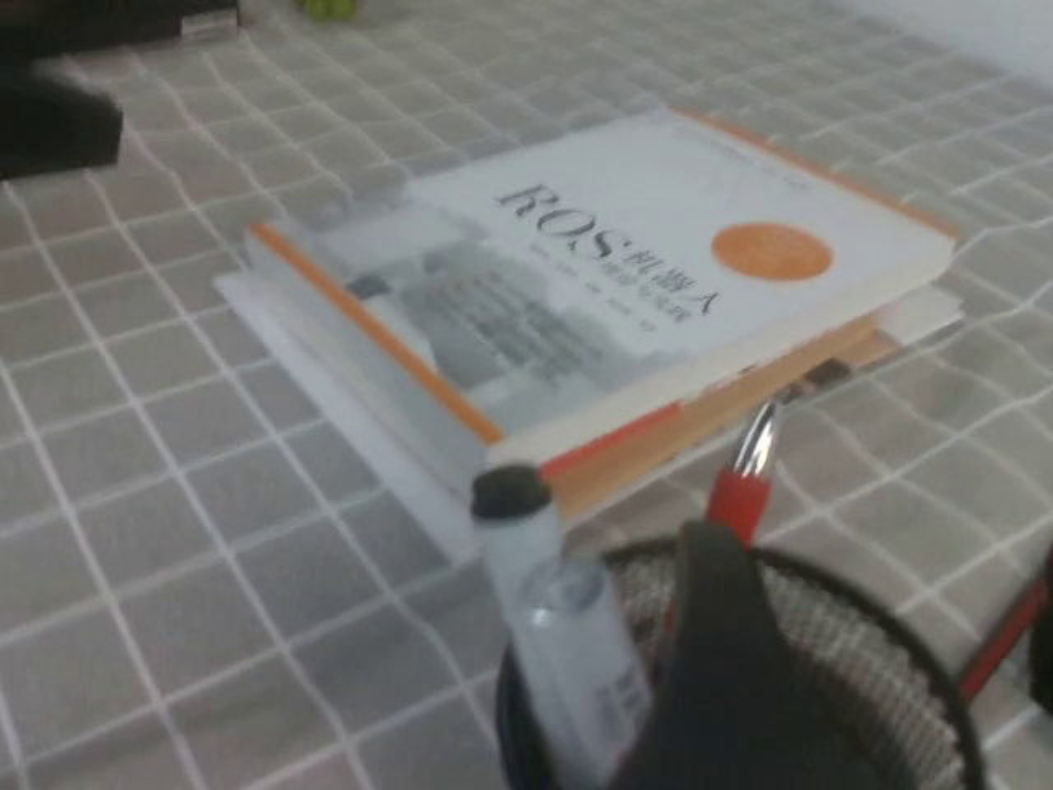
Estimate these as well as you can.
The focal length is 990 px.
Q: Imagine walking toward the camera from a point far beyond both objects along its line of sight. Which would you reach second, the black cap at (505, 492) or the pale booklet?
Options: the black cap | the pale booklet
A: the black cap
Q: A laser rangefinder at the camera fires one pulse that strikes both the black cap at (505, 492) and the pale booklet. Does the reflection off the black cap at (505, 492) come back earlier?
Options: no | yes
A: yes
